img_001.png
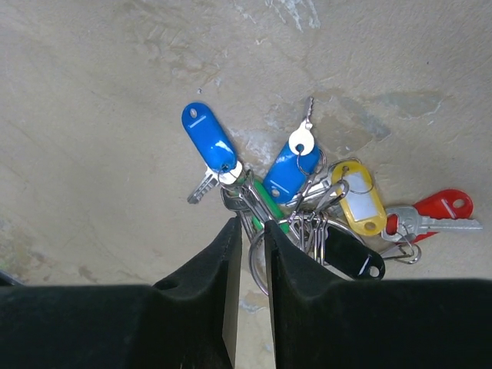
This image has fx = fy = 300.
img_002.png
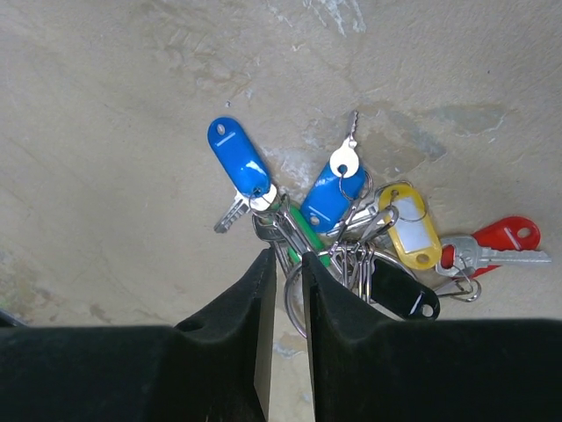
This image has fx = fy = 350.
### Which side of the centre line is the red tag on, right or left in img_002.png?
Right

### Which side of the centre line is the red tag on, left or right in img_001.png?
Right

